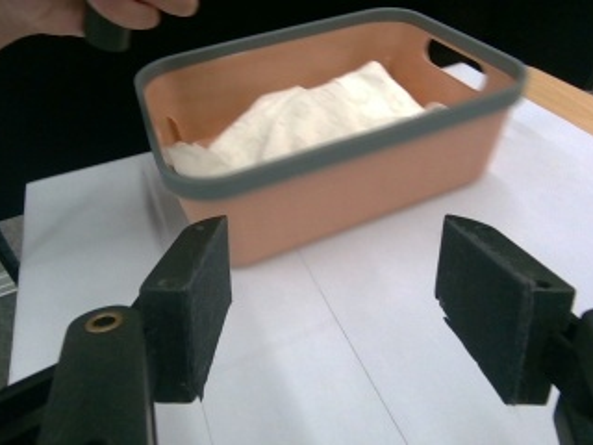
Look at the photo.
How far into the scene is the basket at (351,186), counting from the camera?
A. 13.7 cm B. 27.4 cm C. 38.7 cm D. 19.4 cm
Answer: B.
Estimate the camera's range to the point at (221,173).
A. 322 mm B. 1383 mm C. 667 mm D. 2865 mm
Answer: A.
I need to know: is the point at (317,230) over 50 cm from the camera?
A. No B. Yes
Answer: A.
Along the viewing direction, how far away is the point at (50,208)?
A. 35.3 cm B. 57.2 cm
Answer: A.
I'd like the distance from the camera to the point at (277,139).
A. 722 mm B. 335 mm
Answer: B.
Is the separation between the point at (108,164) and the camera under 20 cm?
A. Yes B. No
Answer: B.
